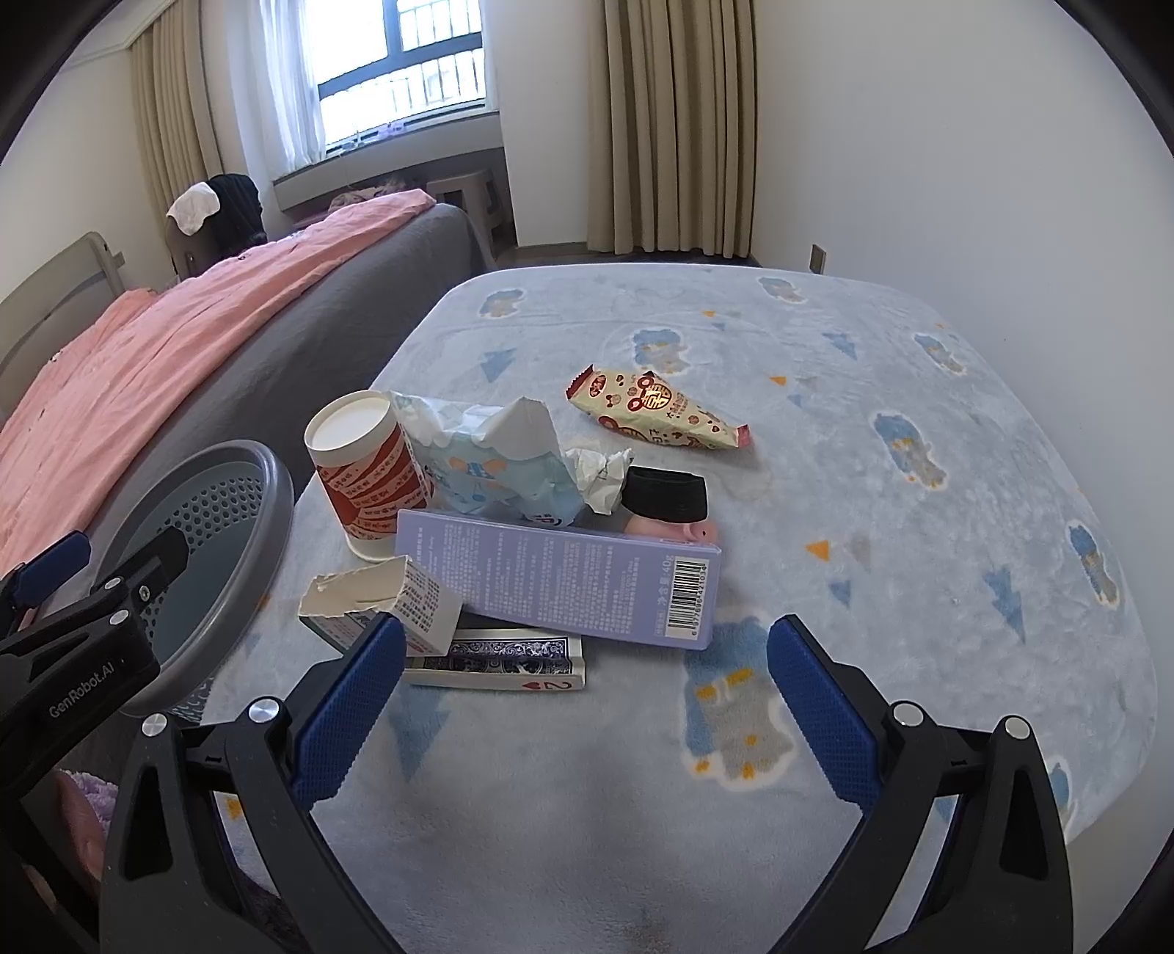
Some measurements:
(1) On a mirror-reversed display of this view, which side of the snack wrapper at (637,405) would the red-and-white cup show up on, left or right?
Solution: Right.
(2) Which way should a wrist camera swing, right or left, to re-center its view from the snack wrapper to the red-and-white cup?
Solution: Left.
